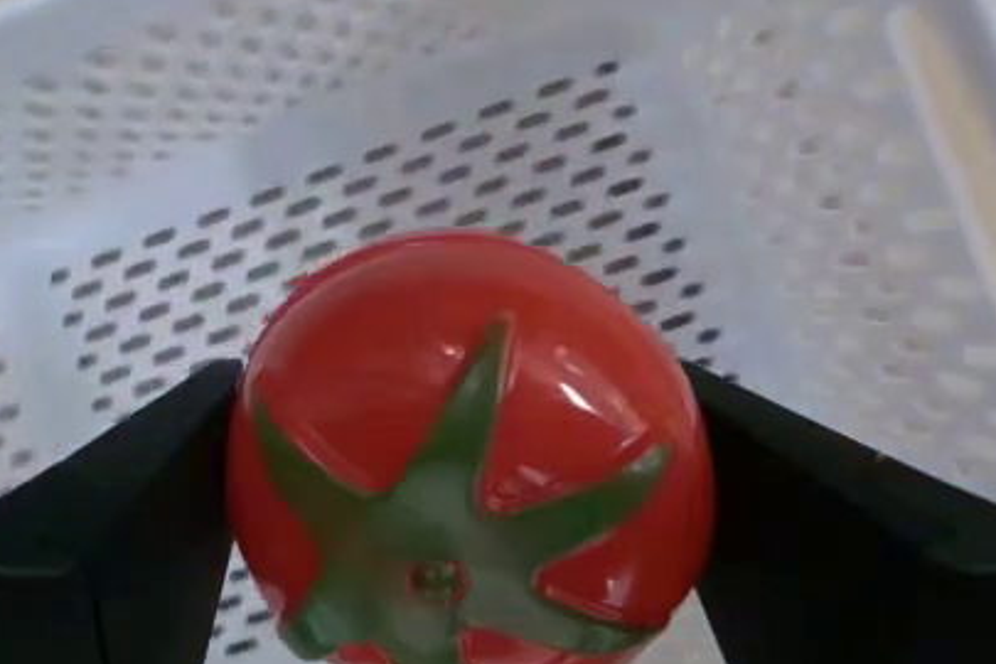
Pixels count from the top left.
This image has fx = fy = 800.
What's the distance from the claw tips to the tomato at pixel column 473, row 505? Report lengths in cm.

3.3

